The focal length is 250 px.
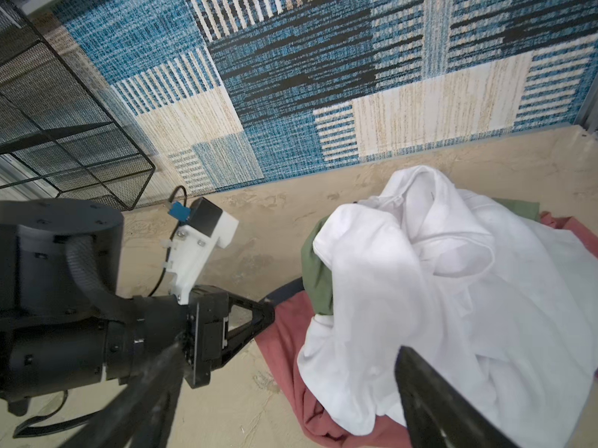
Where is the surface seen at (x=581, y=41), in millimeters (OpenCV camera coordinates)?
(385, -233, 360)

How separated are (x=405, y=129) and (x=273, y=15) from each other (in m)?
0.283

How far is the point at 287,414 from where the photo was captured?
0.271 m

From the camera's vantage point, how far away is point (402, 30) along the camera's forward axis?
36.8 centimetres

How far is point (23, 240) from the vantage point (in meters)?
0.132

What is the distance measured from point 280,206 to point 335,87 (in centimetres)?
21.5

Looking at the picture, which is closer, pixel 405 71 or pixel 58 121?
pixel 405 71

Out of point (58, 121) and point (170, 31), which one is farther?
point (58, 121)

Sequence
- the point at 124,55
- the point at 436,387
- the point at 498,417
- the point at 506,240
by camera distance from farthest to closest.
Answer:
the point at 124,55 > the point at 506,240 > the point at 498,417 > the point at 436,387

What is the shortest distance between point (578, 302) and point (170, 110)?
0.608 meters

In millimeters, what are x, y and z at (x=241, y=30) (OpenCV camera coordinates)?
(-89, -278, 382)

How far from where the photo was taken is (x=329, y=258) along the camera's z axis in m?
0.250

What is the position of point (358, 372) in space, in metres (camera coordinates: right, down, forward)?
(0.049, 0.115, 0.213)

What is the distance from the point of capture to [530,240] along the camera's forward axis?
0.229 m

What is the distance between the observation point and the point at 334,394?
22.6cm

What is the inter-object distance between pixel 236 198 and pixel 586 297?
503mm

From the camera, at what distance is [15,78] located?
0.454 meters

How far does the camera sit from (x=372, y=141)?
0.491 m

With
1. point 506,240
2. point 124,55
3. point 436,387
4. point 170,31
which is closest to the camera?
point 436,387

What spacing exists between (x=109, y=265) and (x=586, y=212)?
19.41 inches

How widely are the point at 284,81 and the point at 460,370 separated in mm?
430

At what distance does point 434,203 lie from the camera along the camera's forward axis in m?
0.241

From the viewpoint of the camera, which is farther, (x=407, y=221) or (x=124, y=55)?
(x=124, y=55)
